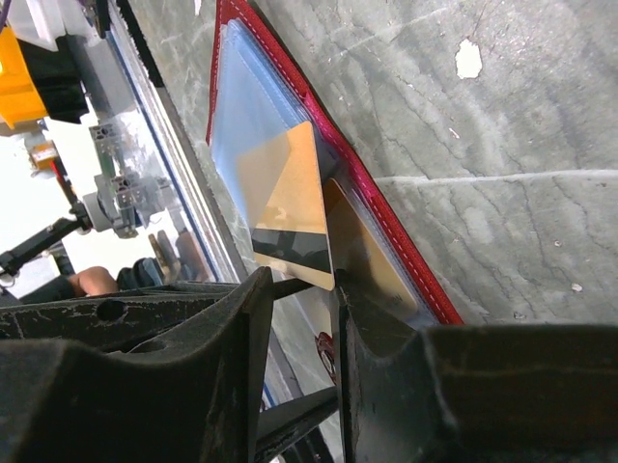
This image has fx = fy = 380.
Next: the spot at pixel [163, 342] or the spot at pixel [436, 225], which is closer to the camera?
The spot at pixel [163, 342].
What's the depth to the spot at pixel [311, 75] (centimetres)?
13.4 centimeters.
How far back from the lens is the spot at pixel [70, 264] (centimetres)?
231.9 centimeters.
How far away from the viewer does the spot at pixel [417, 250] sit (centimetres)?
12.0 centimeters.
